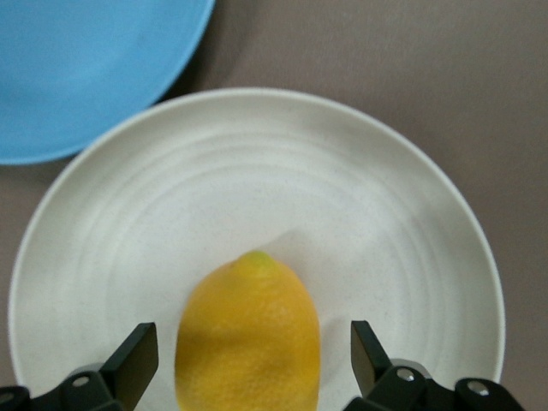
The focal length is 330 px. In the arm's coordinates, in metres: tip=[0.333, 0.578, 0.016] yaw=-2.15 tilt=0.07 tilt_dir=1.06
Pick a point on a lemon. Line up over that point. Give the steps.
Lemon: pixel (248, 354)
Spot straight below the gripper: (254, 327)
Gap right in the image ≈ 0.001 m
Gap up in the image ≈ 0.006 m (measured in the arm's xy plane; from this camera angle, the point appears below the landing spot)
Image right, in the arm's axes = (cos(yaw), sin(yaw)) = (cos(-2.15), sin(-2.15)) = (-0.547, -0.837)
Image up, in the arm's axes = (-sin(yaw), cos(yaw)) = (0.837, -0.547)
Move = gap right × image right + gap up × image up = 0.001 × (-0.547, -0.837) + 0.006 × (0.837, -0.547) = (0.004, -0.004) m
New position = tip + move = (0.333, 0.578) + (0.004, -0.004) = (0.337, 0.574) m
Length of the move = √(0.004² + (-0.004)²) = 0.006 m
Lined up before the move (within 0.02 m)? 0.006 < 0.02, so yes
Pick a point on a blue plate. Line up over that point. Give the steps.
Blue plate: pixel (86, 63)
Spot straight below the gripper: (254, 327)
Gap right in the image ≈ -0.079 m
Gap up in the image ≈ 0.130 m
Image right, in the arm's axes = (cos(yaw), sin(yaw)) = (cos(-2.15), sin(-2.15)) = (-0.547, -0.837)
Image up, in the arm's axes = (-sin(yaw), cos(yaw)) = (0.837, -0.547)
Move = gap right × image right + gap up × image up = -0.079 × (-0.547, -0.837) + 0.130 × (0.837, -0.547) = (0.152, -0.005) m
New position = tip + move = (0.333, 0.578) + (0.152, -0.005) = (0.485, 0.573) m
Length of the move = √(0.152² + (-0.005)²) = 0.152 m
Lined up before the move (within 0.02 m)? 0.152 ≥ 0.02, so no
